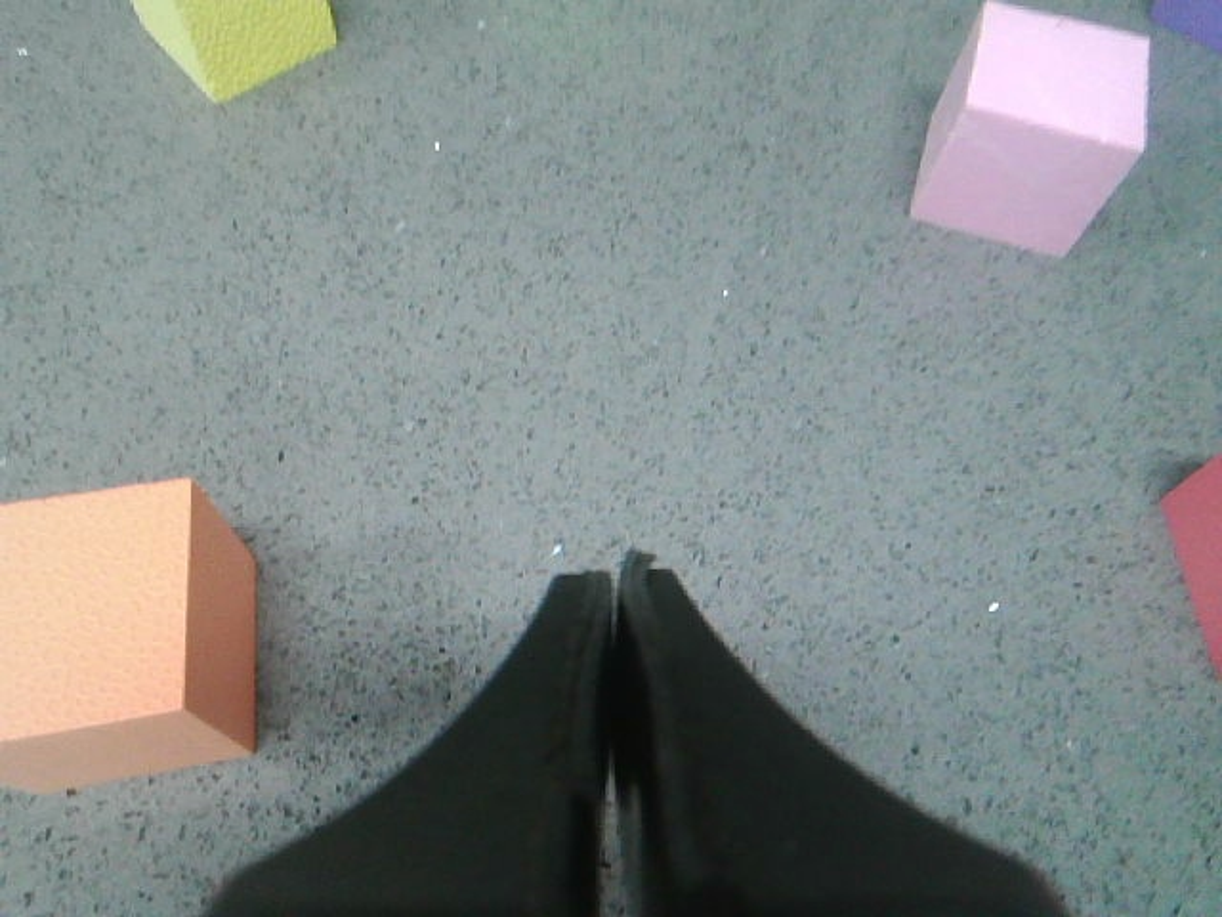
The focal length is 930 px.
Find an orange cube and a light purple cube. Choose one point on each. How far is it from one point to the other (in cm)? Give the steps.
Orange cube: at (125, 581), depth ≈ 23.1 cm
Light purple cube: at (1037, 125), depth ≈ 32.9 cm
Gap in the image plane ≈ 30.3 cm
Depth gap = 32.9 − 23.1 = 9.8 cm
Distance = √(gap in the image plane² + depth gap²) = √(30.3² + 9.8²) = 31.8 cm
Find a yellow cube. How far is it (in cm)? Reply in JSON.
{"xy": [231, 46], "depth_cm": 38.0}
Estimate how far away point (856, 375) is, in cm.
34.5
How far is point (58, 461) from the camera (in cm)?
31.3
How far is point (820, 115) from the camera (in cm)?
41.0
